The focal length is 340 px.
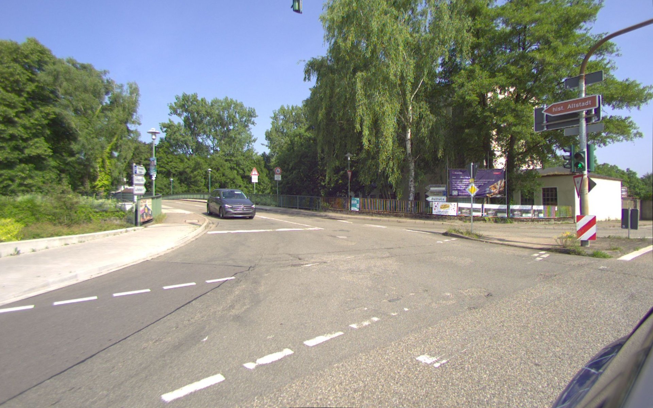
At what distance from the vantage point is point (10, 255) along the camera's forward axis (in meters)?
7.20

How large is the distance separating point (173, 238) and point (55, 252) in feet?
9.01

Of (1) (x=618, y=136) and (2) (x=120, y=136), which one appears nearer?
(1) (x=618, y=136)

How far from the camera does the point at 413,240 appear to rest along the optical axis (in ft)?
38.2

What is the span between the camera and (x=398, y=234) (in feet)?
42.8

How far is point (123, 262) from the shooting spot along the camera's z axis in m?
7.03

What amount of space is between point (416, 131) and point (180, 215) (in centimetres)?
1514

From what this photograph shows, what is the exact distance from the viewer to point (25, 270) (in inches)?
234

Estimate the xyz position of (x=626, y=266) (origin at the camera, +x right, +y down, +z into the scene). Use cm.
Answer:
(700, 147, 776)

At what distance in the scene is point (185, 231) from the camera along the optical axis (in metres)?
11.2

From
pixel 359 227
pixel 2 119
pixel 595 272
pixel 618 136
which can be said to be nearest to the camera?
pixel 595 272

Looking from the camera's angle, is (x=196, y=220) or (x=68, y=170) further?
(x=68, y=170)

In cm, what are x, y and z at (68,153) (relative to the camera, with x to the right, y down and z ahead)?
(-2899, -514, 3862)

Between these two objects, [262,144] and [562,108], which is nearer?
[562,108]

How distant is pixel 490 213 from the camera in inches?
810

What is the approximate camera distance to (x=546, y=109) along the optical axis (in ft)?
36.0

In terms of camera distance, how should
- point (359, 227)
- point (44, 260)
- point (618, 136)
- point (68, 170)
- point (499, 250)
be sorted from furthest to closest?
point (68, 170) > point (618, 136) > point (359, 227) > point (499, 250) > point (44, 260)

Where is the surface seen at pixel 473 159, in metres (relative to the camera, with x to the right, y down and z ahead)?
(13.27, -3.41, 29.52)

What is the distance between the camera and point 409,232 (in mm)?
13712

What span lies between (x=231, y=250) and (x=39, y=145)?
36038mm

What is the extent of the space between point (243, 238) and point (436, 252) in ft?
19.4

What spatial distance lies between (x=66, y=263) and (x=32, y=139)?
3657 cm

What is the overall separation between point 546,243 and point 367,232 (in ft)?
19.8
